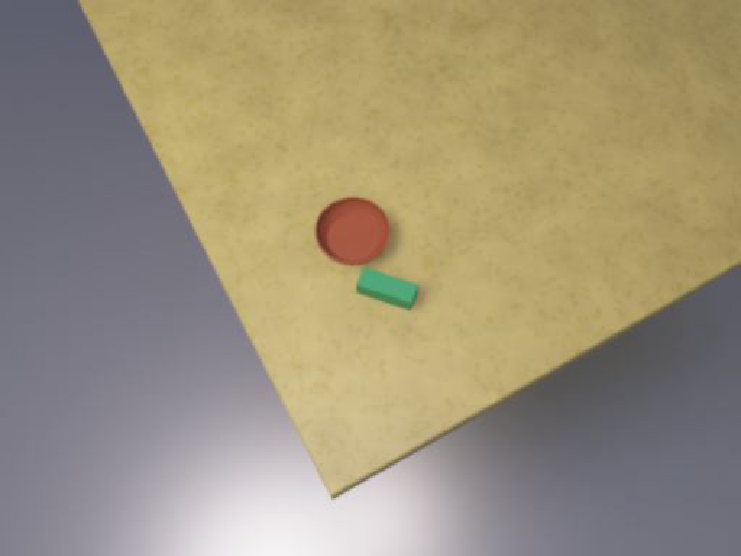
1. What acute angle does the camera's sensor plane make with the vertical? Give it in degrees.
65 degrees
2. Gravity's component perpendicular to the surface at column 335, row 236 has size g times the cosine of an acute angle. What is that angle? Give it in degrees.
2 degrees
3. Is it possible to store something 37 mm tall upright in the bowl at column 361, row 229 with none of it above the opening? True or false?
false
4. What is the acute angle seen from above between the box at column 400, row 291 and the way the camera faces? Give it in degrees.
69 degrees
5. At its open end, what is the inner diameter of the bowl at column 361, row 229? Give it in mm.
79 mm
